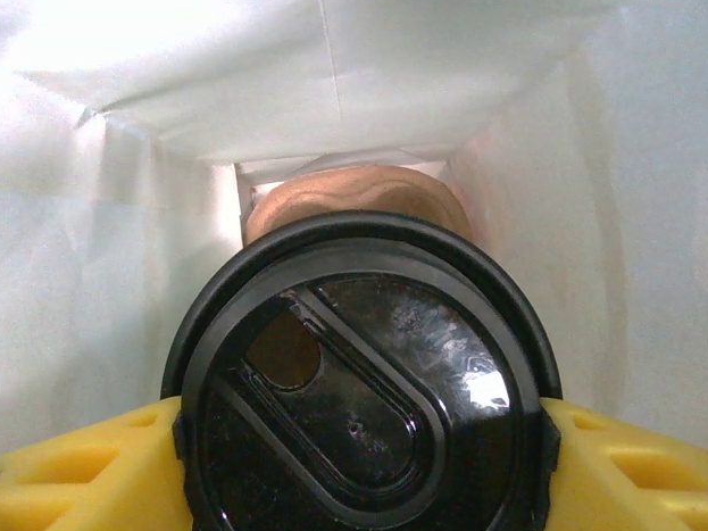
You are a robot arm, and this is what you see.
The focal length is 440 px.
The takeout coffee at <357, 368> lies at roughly 0.084 metres from the camera.
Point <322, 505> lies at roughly 0.083 metres from the camera.
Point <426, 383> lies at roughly 0.084 metres from the camera.
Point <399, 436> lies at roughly 0.084 metres from the camera.
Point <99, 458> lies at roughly 0.070 metres from the camera.
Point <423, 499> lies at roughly 0.083 metres from the camera.
